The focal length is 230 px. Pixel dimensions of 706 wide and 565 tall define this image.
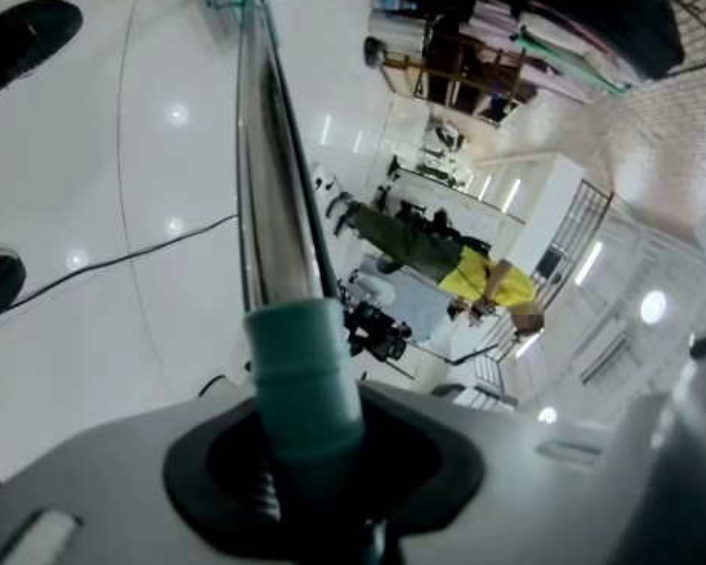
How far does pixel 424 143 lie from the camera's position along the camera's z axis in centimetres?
470.0

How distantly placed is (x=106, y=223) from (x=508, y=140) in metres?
6.173

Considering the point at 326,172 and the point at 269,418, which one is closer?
the point at 269,418

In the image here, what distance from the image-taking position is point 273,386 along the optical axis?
0.066 metres

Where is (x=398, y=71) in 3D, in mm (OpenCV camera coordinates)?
(302, -1176, 1037)

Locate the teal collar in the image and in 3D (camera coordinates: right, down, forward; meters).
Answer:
[300, 376], at (-0.015, 0.029, 0.066)

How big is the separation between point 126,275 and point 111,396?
1.233ft

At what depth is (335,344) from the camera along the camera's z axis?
7.5cm

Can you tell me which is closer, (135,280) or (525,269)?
(135,280)

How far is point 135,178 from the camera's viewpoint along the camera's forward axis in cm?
30.2

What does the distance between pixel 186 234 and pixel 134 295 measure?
8.10 inches

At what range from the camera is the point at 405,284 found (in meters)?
3.737

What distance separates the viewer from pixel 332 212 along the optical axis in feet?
4.910

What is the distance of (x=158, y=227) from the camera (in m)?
0.407

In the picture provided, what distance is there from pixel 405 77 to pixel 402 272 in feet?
9.072

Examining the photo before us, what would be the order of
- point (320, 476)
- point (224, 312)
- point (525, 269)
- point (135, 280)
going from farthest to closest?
point (525, 269) → point (224, 312) → point (135, 280) → point (320, 476)

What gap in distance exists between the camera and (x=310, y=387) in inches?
2.62

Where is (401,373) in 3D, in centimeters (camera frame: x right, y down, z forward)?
(86.5, 158.2, 393.3)
